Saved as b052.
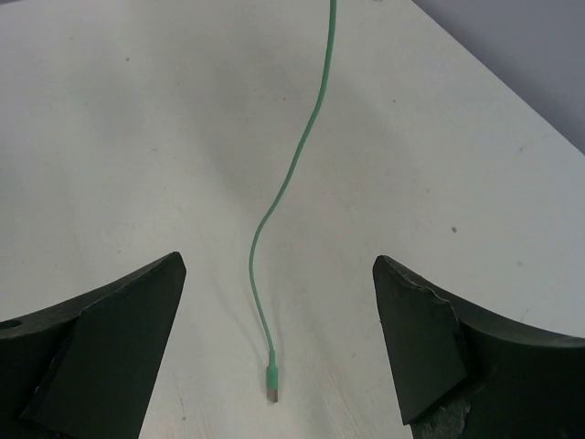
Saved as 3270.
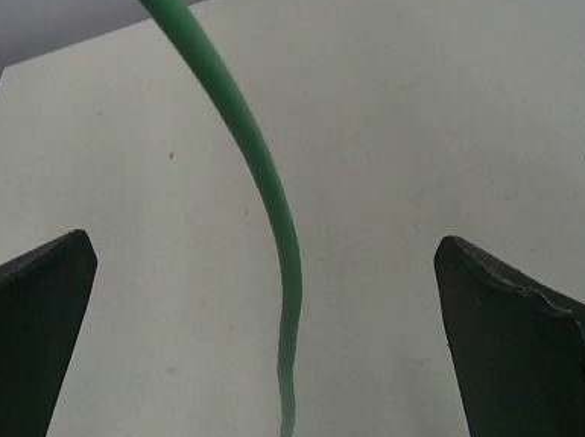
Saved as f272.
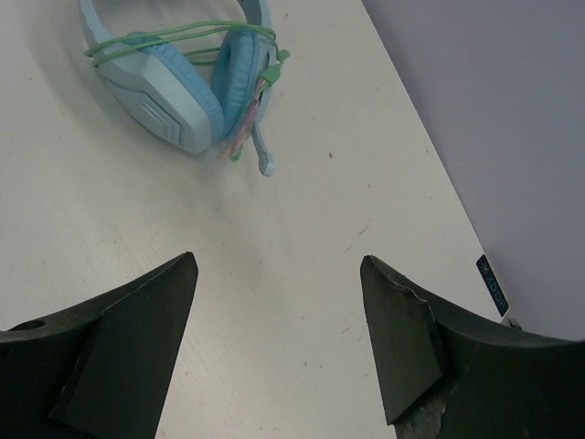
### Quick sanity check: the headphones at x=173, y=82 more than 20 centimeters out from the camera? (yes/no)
Yes.

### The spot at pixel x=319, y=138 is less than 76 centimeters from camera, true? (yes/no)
Yes.

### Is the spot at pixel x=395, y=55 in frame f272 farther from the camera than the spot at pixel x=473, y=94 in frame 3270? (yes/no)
Yes.

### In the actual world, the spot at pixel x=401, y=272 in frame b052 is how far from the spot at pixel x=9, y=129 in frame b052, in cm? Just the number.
56.4

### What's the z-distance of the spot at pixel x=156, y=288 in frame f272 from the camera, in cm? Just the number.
10.7

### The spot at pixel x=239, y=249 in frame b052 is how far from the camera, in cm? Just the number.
38.6

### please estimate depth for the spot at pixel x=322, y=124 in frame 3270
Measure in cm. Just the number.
47.7

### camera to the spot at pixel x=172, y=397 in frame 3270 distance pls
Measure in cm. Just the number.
35.8

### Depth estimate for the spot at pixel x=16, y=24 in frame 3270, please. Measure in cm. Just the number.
68.5

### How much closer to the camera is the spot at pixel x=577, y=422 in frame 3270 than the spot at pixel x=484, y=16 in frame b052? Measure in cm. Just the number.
43.1

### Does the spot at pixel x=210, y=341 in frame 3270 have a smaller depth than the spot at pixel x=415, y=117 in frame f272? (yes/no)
Yes.

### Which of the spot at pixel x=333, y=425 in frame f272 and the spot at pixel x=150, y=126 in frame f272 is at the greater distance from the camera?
spot at pixel x=333, y=425 in frame f272

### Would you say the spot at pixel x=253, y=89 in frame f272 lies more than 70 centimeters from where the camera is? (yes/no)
No.

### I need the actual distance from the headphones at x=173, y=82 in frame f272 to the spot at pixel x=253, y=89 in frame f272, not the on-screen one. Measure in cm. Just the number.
7.9

